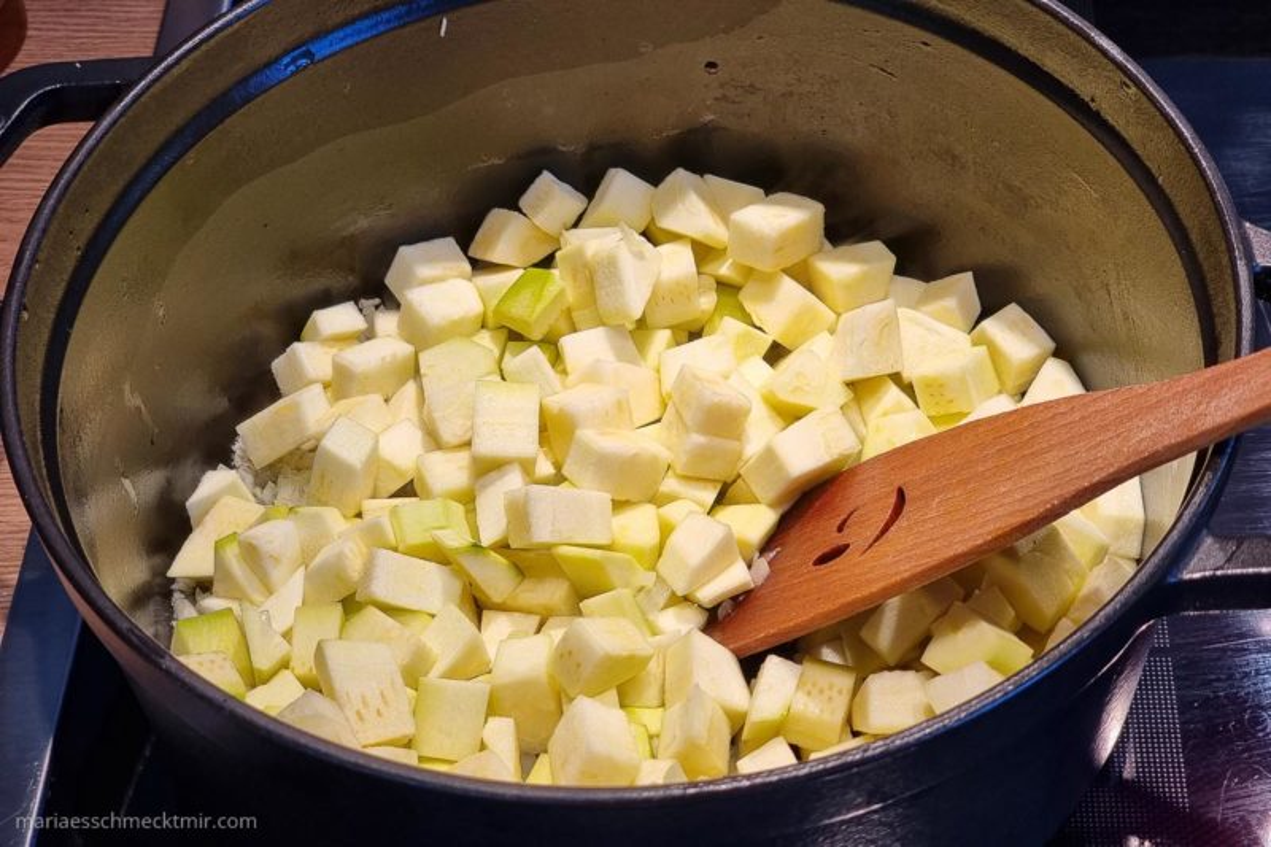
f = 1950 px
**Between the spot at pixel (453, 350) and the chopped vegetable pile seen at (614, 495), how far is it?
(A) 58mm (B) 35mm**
(A) 58mm

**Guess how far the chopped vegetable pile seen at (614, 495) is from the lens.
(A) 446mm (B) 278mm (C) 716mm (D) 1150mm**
(A) 446mm

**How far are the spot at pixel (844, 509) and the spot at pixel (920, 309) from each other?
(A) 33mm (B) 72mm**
(B) 72mm

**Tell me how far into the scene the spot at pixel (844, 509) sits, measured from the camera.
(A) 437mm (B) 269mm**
(A) 437mm

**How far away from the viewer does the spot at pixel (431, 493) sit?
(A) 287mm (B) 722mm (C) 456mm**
(C) 456mm

